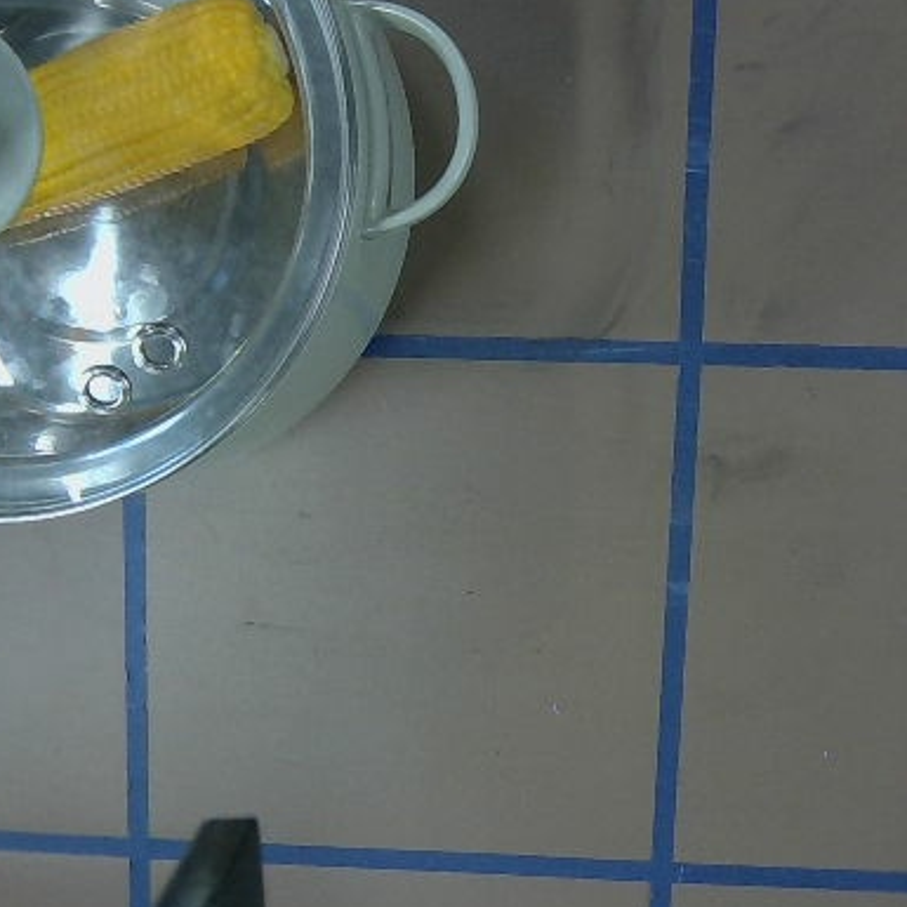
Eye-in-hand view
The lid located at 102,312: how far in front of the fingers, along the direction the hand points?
About 27.3 cm

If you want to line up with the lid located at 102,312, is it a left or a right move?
Left

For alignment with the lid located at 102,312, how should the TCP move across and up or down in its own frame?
Left: 17.0 cm, then up: 8.0 cm

